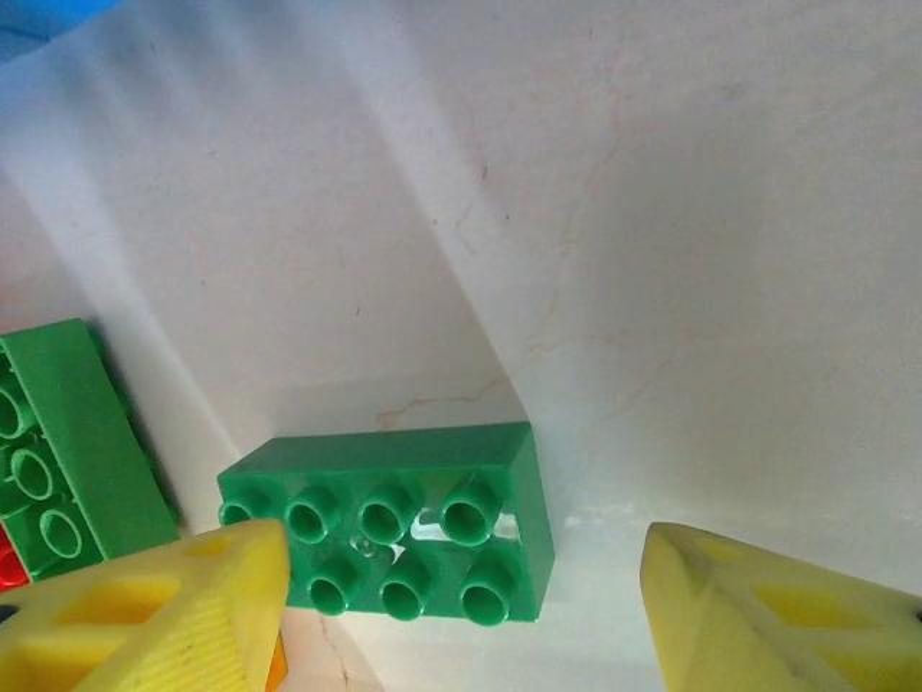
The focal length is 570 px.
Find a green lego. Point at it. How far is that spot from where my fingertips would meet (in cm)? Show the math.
Where the fingertips would meet: at (466, 548), depth ≈ 9.4 cm
Green lego: at (411, 525), depth ≈ 10.4 cm
Forward = object depth − fingertip depth = 10.4 − 9.4 = 1.0 cm
Right of the fingertips ≈ -1.0 cm
Down from the fingertips ≈ -0.1 cm
Total distance = √(forward² + right² + down²) = √(1.0² + (-1.0)² + (-0.1)²) = 1.4 cm
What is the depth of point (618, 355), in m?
0.10
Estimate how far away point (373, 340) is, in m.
0.12
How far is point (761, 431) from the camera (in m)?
0.10
